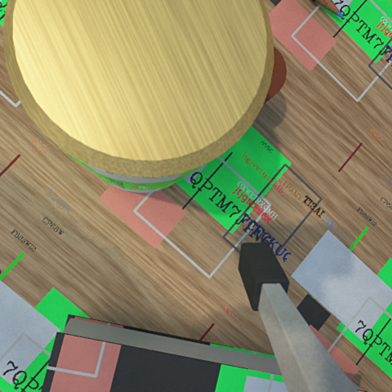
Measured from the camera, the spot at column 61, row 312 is 172 millimeters away.
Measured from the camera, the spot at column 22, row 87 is 71 millimeters away.
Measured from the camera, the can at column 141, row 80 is 76 millimeters away.
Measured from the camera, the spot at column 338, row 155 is 210 millimeters away.
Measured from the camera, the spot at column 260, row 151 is 199 millimeters away.
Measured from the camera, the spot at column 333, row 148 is 209 millimeters away.
